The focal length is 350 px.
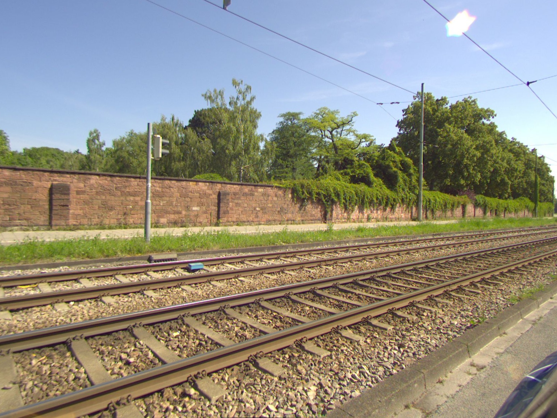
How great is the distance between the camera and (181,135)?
1737 inches

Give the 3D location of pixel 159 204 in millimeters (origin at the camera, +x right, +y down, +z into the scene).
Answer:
(-5033, -169, 14361)

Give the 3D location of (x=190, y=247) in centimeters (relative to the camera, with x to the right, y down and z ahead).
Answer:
(-238, 100, 917)

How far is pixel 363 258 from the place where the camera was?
994cm

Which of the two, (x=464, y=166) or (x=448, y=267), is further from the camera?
(x=464, y=166)

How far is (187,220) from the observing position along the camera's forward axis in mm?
15239

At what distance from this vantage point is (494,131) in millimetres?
53699

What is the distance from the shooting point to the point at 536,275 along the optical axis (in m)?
8.48

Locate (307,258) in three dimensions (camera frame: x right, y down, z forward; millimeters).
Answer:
(829, 1370, 9969)

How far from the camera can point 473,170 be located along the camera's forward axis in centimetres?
4332

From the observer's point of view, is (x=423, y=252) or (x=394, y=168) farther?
(x=394, y=168)

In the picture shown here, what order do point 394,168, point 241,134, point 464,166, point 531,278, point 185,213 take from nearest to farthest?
point 531,278
point 185,213
point 394,168
point 241,134
point 464,166

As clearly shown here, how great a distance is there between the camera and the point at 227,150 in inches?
1359

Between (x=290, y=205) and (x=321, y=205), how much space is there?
254 centimetres

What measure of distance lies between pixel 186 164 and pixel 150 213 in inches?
1171

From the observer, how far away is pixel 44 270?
649 centimetres

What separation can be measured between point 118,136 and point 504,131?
6685cm

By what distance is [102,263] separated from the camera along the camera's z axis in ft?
24.1

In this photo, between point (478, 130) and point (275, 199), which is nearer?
point (275, 199)

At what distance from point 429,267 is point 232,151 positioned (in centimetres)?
2848

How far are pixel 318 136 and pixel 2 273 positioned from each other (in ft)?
136

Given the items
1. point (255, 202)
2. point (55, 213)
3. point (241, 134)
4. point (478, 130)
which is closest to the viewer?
point (55, 213)

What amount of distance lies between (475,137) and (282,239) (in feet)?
163
